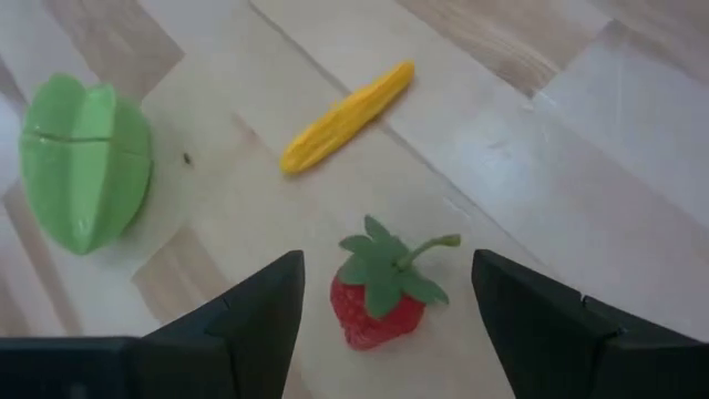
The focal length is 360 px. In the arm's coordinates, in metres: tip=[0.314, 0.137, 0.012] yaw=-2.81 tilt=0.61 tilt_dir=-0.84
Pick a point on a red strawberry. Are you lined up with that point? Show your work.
Red strawberry: at (382, 294)
Spot straight below the gripper: (394, 264)
Gap right in the image: about -0.002 m
Gap up in the image: about -0.010 m
Image right, in the arm's axes = (cos(yaw), sin(yaw)) = (cos(-2.81), sin(-2.81)) = (-0.946, -0.326)
Image up, in the arm's axes = (-sin(yaw), cos(yaw)) = (0.326, -0.946)
Move = gap right * image right + gap up * image up = -0.002 * (-0.946, -0.326) + (-0.010) * (0.326, -0.946) = (-0.001, 0.010) m
Goal = tip + move = (0.314, 0.137) + (-0.001, 0.010) = (0.313, 0.147) m
Length of the move = sqrt((-0.001)^2 + 0.010^2) = 0.010 m
Lined up (within 0.02 m)? 0.010 < 0.02, so yes
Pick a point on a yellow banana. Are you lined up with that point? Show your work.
Yellow banana: at (336, 128)
Spot straight below the gripper: (394, 264)
Gap right in the image: about -0.026 m
Gap up in the image: about 0.056 m
Image right, in the arm's axes = (cos(yaw), sin(yaw)) = (cos(-2.81), sin(-2.81)) = (-0.946, -0.326)
Image up, in the arm's axes = (-sin(yaw), cos(yaw)) = (0.326, -0.946)
Move = gap right * image right + gap up * image up = -0.026 * (-0.946, -0.326) + 0.056 * (0.326, -0.946) = (0.043, -0.044) m
Goal = tip + move = (0.314, 0.137) + (0.043, -0.044) = (0.357, 0.093) m
Length of the move = sqrt(0.043^2 + (-0.044)^2) = 0.062 m
Lined up (within 0.02 m)? 0.062 >= 0.02, so no
